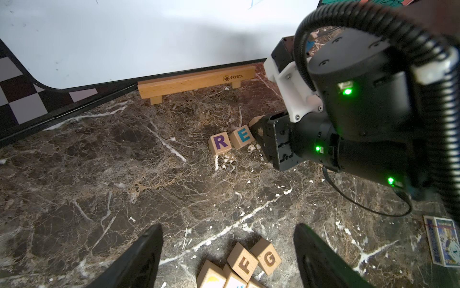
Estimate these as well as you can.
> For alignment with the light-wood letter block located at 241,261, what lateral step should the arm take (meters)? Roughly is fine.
Best guess: 0.02 meters right.
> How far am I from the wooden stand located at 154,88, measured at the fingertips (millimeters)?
About 209 millimeters straight-line.
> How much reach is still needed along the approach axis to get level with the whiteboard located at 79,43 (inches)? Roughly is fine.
Approximately 6 inches.
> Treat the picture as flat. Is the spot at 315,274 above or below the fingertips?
In the picture, the spot at 315,274 is below the fingertips.
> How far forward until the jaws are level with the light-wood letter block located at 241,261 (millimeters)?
About 69 millimeters.
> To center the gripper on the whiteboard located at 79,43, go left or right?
Left, as far as I can tell.
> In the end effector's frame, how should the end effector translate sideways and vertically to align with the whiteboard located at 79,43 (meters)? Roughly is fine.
Shift 0.17 meters left and 0.10 meters up.
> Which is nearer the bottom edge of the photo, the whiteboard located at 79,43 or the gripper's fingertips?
The gripper's fingertips are nearer the bottom of the photo than the whiteboard located at 79,43.
